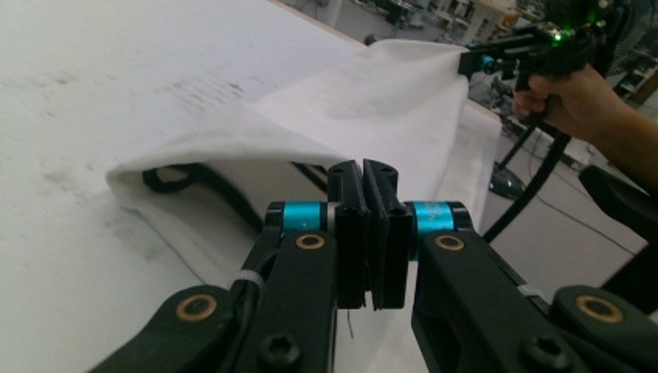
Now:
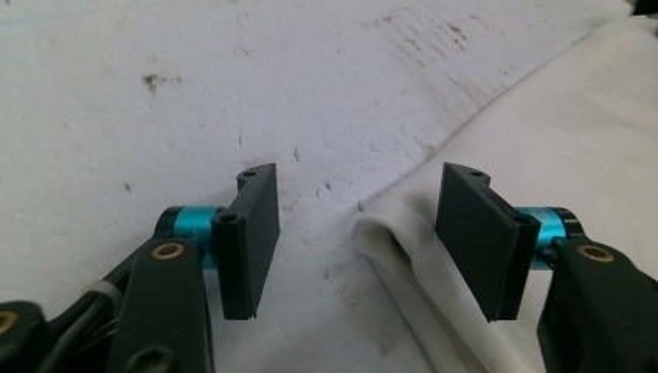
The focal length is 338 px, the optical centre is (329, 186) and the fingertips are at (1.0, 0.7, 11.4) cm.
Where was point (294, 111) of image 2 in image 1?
[89, 143]
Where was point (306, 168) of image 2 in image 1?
[96, 173]
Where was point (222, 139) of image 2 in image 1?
[26, 163]
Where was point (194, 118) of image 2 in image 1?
[1, 154]
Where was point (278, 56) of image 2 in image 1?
[79, 114]
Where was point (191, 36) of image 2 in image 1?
[1, 109]
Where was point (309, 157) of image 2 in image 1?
[100, 167]
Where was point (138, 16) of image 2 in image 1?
out of view
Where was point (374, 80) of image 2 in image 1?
[161, 120]
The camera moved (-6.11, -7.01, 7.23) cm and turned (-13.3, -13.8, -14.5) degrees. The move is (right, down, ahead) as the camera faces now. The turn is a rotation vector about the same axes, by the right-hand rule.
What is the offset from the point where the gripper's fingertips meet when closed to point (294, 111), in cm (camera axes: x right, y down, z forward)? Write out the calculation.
In image 1: (89, 143)
Lens distortion: small
Corrected for the turn = (89, 143) rotated by (13.3, 13.8, 14.5) degrees = (209, 23)
Parallax in y = 23 − 111 = -88 px
Pixels from centre = 23 − 186 = -163 px
Depth = (focal length × move down − pixels from centre × move ahead) / parallax = (338 × (-7.01) − (-163) × 7.23) / (-88) = (-2369.38 − (-1178.49)) / (-88) = -1190.89 / (-88) = 13.5 cm
Right of the camera = (x − centre x) × depth / focal length = (294 − 329) × 13.5 / 338 = -1.4 cm
Down from the camera = (y − centre y) × depth / focal length = (111 − 186) × 13.5 / 338 = -3.0 cm
Offset = (right, down, depth) − fingertips = (-1.4, -3.0, 13.5) − (1.0, 0.7, 11.4) = (-2.4, -3.7, 2.1) cm
Would the fingertips close on that exact spot? no
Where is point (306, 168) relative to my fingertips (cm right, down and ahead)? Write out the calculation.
In image 1: (96, 173)
Lens distortion: small
Corrected for the turn = (96, 173) rotated by (13.3, 13.8, 14.5) degrees = (211, 54)
Parallax in y = 54 − 168 = -114 px
Pixels from centre = 54 − 186 = -132 px
Depth = (focal length × move down − pixels from centre × move ahead) / parallax = (338 × (-7.01) − (-132) × 7.23) / (-114) = (-2369.38 − (-954.36)) / (-114) = -1415.02 / (-114) = 12.4 cm
Right of the camera = (x − centre x) × depth / focal length = (306 − 329) × 12.4 / 338 = -0.8 cm
Down from the camera = (y − centre y) × depth / focal length = (168 − 186) × 12.4 / 338 = -0.7 cm
Offset = (right, down, depth) − fingertips = (-0.8, -0.7, 12.4) − (1.0, 0.7, 11.4) = (-1.8, -1.4, 1.0) cm
Would the fingertips close on that exact spot? no
